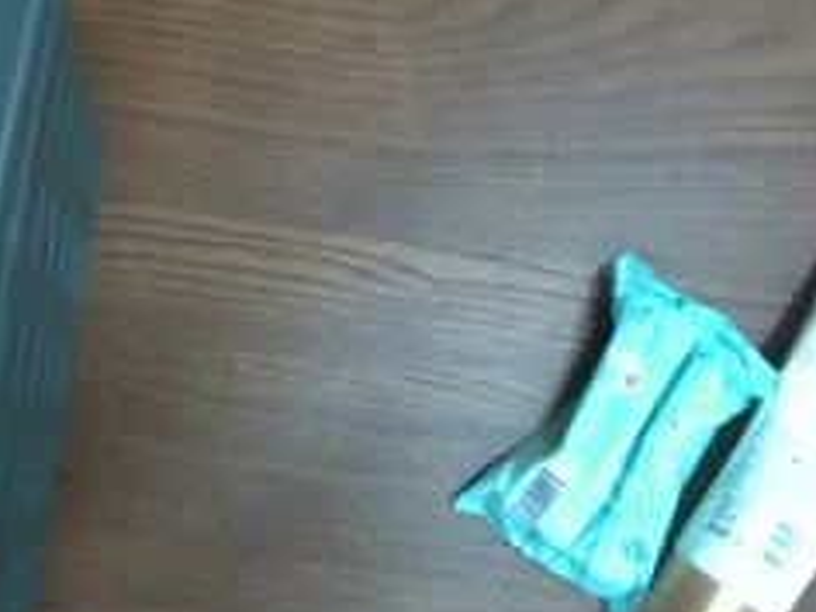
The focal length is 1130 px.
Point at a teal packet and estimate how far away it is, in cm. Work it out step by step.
Location: (575, 496)
Edges: (540, 564), (713, 309)
Size in pixels = sqrt((713 - 540)^2 + (564 - 309)^2) = 308 px
Real size: about 12.3 cm
Distance = focal length * real size / size in pixels = 1130 * 12.3 / 308 = 45.1 cm
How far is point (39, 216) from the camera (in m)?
0.324
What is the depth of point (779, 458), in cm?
44.2
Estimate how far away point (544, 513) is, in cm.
44.3
